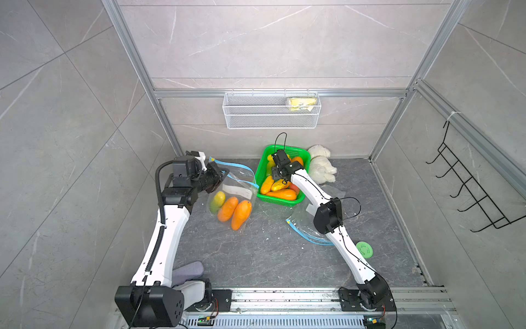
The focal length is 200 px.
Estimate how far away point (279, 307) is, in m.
0.742
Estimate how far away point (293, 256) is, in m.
0.860
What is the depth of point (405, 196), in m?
0.984
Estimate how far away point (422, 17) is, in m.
0.737
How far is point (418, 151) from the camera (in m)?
0.928
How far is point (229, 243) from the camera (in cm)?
89.6
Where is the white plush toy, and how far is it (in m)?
(322, 170), 1.024 m
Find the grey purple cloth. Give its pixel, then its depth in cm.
(194, 270), 79.6 cm
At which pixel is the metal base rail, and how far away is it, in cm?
(263, 308), 74.3 cm
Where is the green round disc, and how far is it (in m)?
(367, 252), 0.822 m
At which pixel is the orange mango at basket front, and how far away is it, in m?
(290, 195), 0.962 m
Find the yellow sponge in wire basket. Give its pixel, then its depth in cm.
(297, 104), 86.9 cm
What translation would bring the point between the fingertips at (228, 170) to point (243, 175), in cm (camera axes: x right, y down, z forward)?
4.9, 1.9, 6.3
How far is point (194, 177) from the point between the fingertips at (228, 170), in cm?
17.5
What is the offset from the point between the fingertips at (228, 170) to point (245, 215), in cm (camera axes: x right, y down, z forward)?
4.9, 19.8, 13.6
